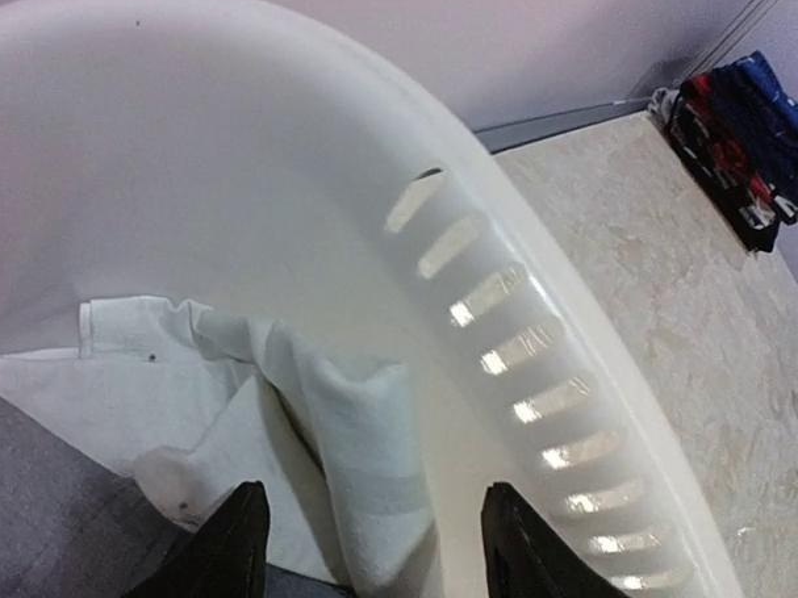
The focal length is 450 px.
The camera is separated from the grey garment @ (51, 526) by 97 millimeters.
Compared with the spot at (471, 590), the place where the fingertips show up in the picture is higher.
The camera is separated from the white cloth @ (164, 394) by 179 millimeters.
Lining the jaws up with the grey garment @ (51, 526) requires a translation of 98 millimeters to the left and 23 millimeters down.
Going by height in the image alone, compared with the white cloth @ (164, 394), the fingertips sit lower.
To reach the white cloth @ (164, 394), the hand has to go left.
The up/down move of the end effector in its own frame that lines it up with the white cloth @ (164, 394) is 36 millimeters down.
